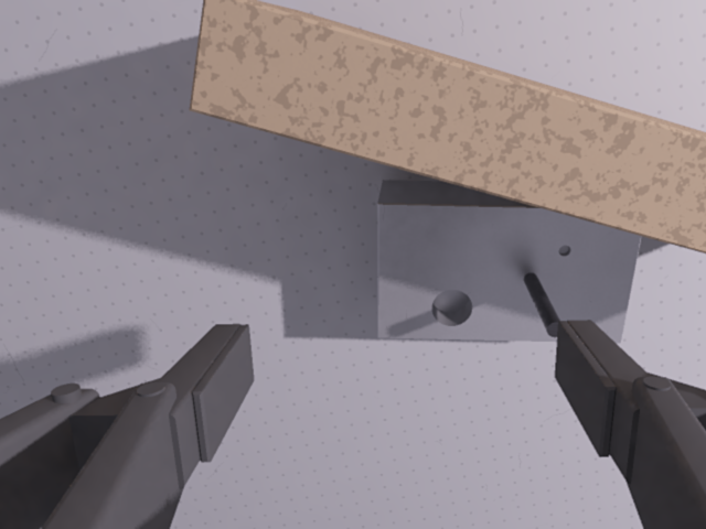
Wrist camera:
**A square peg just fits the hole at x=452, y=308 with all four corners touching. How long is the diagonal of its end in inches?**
0.7 inches.

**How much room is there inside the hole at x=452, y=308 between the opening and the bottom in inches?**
0.5 inches.

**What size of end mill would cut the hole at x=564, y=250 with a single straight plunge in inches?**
0.2 inches.

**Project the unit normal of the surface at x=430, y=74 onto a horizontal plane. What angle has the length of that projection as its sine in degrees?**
0 degrees.

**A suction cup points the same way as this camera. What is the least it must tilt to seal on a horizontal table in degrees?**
23 degrees.

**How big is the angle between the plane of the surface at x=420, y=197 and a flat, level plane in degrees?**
90 degrees.

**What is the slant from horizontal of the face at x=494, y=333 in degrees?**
0 degrees.

